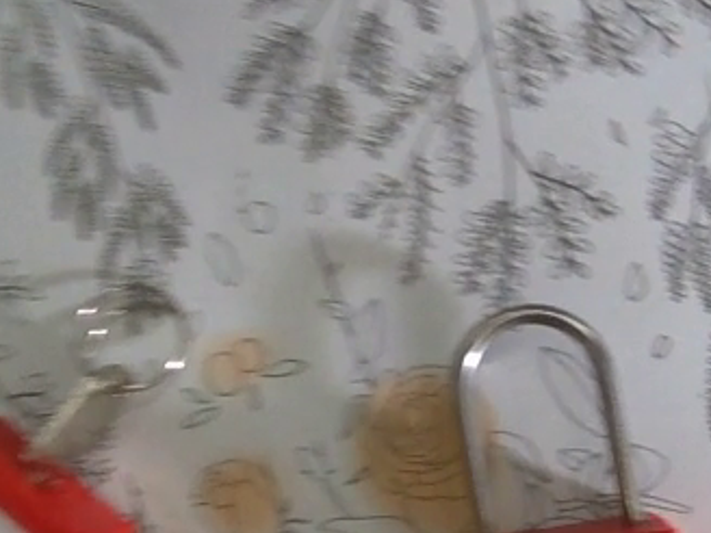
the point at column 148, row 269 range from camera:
175 millimeters.
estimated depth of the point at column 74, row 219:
179 millimeters.
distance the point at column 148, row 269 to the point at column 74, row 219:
19 millimeters.
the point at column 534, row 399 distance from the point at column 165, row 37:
105 millimeters.
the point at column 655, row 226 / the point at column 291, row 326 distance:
73 millimeters.
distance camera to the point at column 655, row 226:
162 millimeters.
